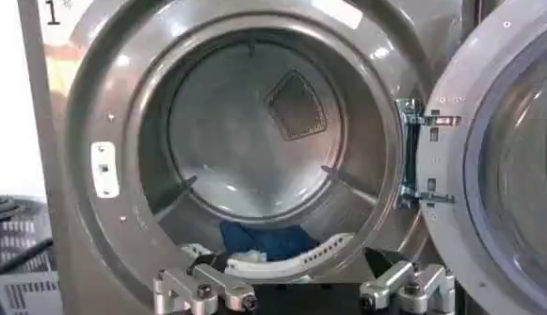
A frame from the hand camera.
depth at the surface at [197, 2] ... 186 millimeters
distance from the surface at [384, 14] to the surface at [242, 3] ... 85 millimeters
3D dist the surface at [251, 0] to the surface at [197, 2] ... 33 millimeters
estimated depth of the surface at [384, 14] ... 184 millimeters
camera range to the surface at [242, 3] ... 186 millimeters
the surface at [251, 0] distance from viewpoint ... 185 millimeters
